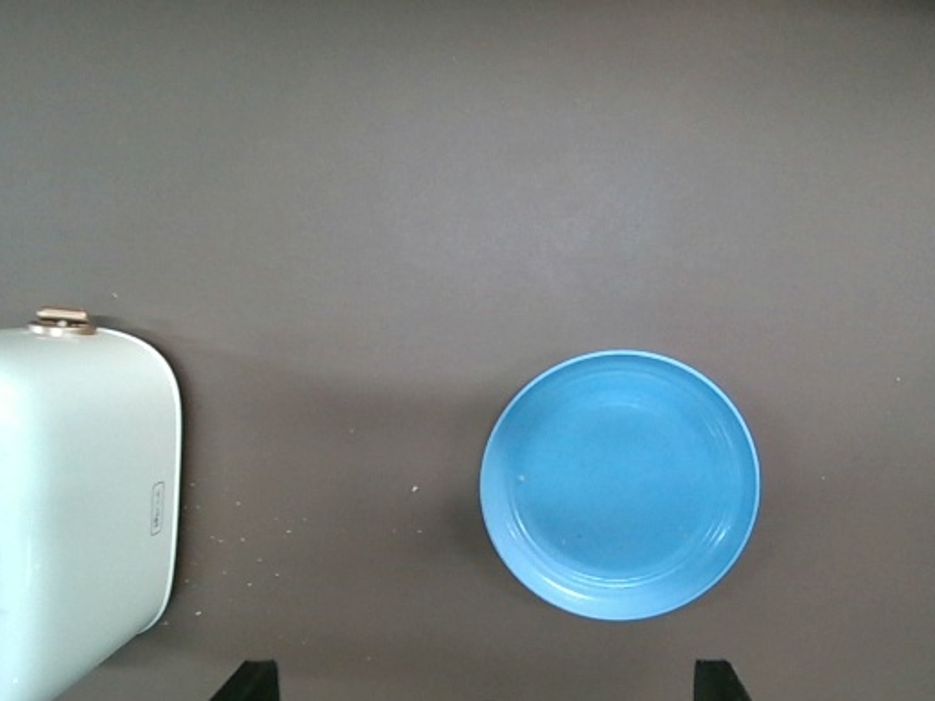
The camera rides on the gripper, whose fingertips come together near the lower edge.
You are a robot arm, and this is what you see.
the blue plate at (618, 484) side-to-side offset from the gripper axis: 7.3 centimeters to the right
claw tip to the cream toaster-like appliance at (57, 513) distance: 33.3 centimeters
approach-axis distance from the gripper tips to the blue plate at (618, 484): 35.5 centimeters
